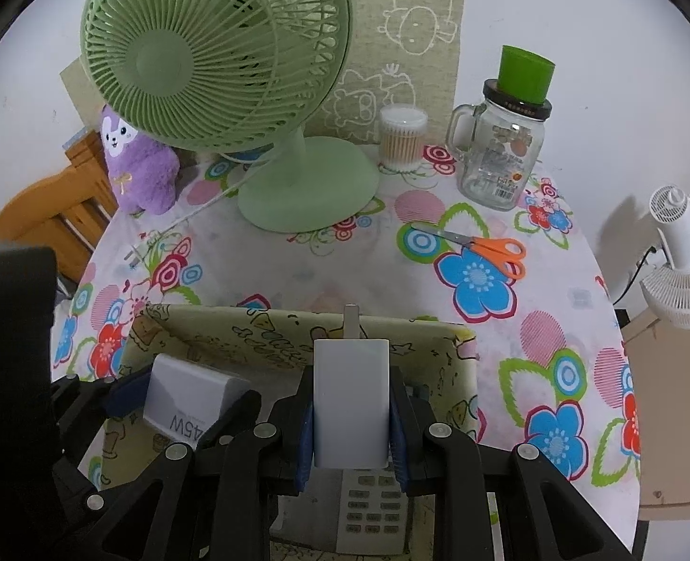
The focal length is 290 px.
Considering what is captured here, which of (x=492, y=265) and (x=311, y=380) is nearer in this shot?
(x=311, y=380)

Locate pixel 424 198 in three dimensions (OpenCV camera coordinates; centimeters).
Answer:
(9.1, -9.6, 32.1)

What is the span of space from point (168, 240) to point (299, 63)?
28.6 centimetres

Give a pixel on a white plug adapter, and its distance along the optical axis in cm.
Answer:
(352, 403), 9.1 cm

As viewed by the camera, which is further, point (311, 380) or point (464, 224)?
point (464, 224)

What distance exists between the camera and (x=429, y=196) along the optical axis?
322mm

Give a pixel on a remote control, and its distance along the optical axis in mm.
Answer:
(372, 508), 141 mm

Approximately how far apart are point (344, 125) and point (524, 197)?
10.51 inches

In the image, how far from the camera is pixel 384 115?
0.303 m

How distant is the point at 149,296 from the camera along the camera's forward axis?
28.1cm

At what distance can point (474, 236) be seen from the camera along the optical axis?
28.6 cm

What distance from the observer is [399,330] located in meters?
0.138

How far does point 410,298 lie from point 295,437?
196mm

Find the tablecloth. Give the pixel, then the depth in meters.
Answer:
(306, 261), 0.284 meters

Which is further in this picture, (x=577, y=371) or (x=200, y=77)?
(x=577, y=371)

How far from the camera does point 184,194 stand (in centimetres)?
37.3

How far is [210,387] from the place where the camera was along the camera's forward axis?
0.125m

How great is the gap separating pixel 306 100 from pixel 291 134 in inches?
4.44

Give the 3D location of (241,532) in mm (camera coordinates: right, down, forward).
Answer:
(-22, 51, 40)

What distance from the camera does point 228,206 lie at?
344 millimetres
